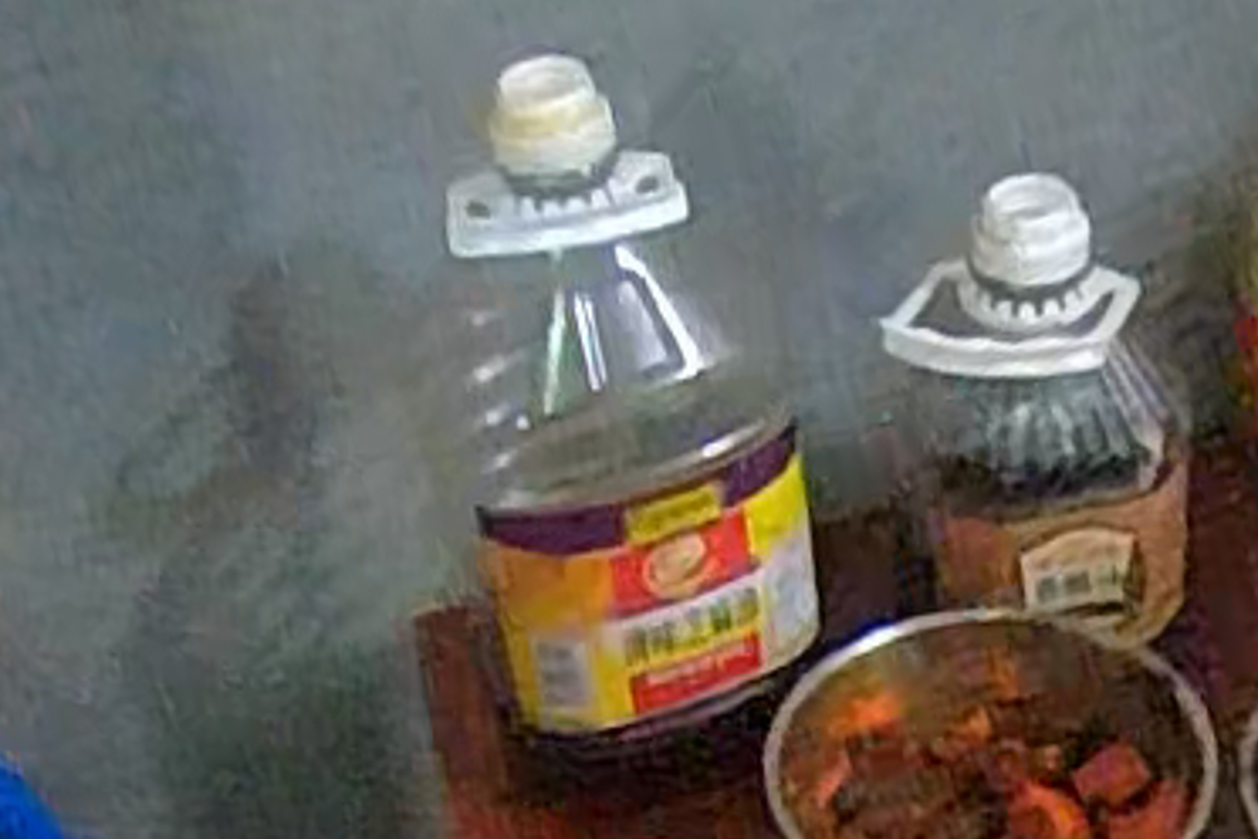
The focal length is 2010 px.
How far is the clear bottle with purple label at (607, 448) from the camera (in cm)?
84.0
